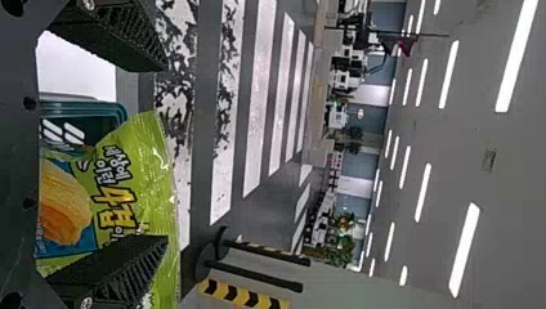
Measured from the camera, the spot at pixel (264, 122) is 3.5 m away.
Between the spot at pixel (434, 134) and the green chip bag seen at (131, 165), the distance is 6.5 m.
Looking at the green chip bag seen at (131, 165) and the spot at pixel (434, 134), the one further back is the spot at pixel (434, 134).
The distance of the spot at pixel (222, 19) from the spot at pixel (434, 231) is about 4.8 m.
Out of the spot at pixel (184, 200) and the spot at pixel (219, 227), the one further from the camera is the spot at pixel (219, 227).
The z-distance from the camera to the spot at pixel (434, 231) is 4.8 m.
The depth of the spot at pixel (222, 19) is 2.1 m.
